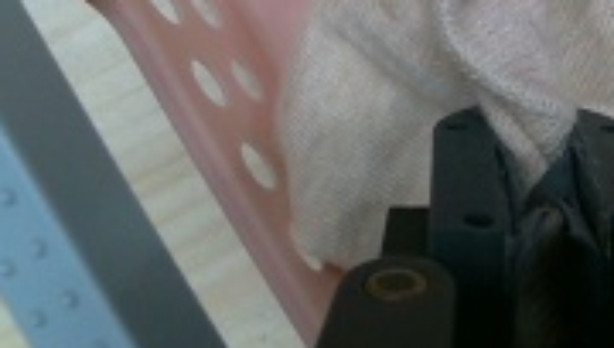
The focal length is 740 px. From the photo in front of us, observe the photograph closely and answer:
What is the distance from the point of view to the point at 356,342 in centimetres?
6.5

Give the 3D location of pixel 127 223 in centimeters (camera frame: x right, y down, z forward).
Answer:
(-1.9, 0.5, 8.9)

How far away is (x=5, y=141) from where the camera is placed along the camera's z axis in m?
0.081

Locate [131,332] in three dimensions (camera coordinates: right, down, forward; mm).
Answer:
(-17, 16, 81)

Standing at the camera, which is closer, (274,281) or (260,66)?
(274,281)

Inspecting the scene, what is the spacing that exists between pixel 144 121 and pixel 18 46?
81 mm

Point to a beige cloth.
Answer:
(561, 1)

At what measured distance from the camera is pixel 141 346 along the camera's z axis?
0.268ft

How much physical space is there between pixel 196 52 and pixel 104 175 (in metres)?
0.041

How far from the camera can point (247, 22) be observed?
0.153m

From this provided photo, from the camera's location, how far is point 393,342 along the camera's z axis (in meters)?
0.065

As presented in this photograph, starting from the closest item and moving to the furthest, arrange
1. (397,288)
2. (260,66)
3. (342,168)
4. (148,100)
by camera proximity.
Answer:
1. (397,288)
2. (342,168)
3. (260,66)
4. (148,100)

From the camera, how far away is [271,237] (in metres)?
0.114

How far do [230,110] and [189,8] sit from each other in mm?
25

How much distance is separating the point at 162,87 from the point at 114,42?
61 millimetres

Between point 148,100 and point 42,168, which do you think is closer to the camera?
point 42,168

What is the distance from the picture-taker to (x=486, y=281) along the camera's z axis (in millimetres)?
76

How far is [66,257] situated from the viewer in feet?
0.265
